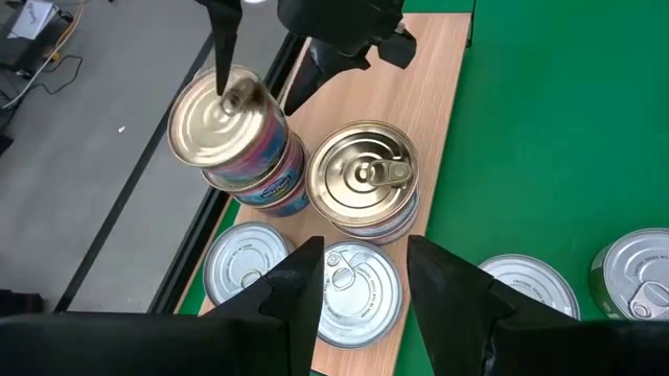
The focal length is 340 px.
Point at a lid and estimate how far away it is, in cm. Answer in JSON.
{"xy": [361, 281], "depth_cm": 27.4}
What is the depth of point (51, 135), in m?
2.20
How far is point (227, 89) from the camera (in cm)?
26.0
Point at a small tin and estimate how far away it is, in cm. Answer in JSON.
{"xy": [524, 272], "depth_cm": 28.2}
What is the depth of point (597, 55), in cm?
36.5
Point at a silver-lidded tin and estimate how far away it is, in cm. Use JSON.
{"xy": [249, 249], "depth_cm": 31.6}
